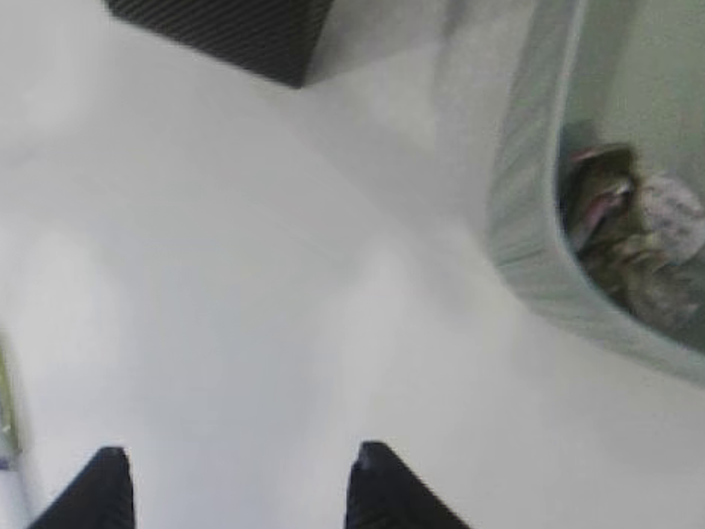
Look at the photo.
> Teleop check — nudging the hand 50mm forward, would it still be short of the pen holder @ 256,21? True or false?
True.
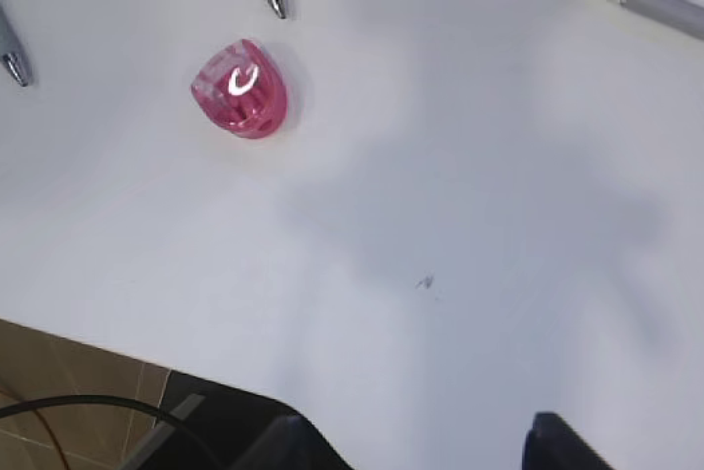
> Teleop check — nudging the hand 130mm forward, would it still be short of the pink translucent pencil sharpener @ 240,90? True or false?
True.
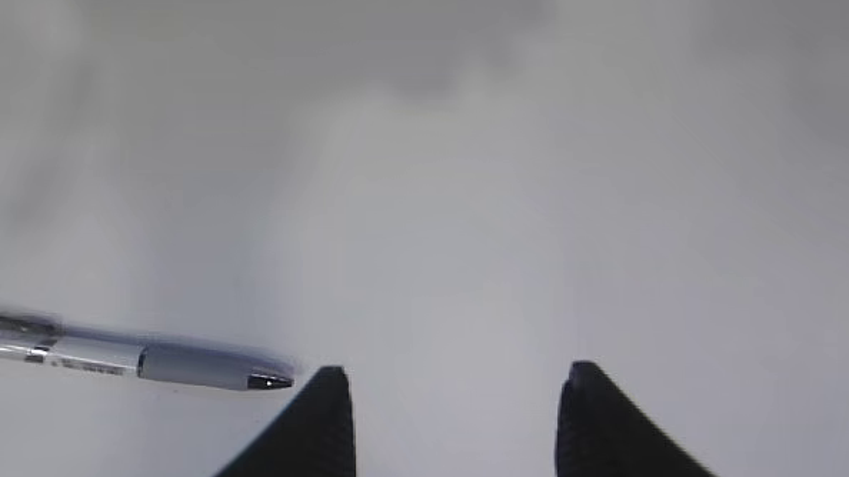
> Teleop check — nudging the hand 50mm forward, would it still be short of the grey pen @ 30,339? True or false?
True.
